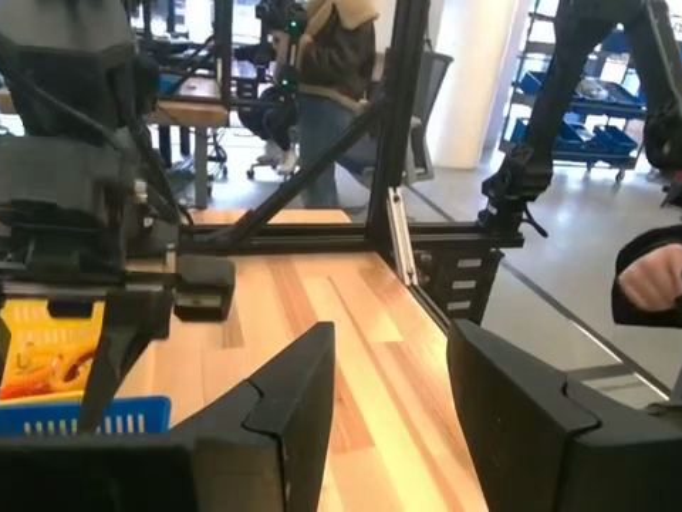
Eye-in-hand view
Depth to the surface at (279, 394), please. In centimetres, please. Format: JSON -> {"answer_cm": 6.8}
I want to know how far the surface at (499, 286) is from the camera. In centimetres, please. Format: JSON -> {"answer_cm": 259.0}
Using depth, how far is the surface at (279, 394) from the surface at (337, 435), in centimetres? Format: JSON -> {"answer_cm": 34.5}
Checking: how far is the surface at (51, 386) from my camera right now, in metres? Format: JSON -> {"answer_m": 0.365}
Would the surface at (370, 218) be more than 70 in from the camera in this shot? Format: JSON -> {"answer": false}
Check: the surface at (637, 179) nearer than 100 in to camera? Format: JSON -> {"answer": false}
